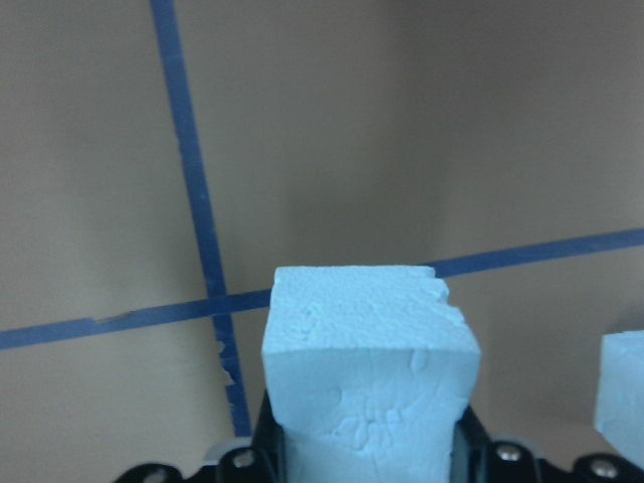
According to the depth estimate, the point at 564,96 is 229 mm from the camera.
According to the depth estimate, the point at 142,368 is 247 mm from the camera.
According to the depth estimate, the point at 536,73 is 225 mm from the camera.
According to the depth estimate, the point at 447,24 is 216 mm from the camera.
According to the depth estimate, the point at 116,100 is 213 mm from the camera.
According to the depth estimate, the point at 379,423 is 127 mm from the camera.
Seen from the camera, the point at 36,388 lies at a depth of 246 mm.
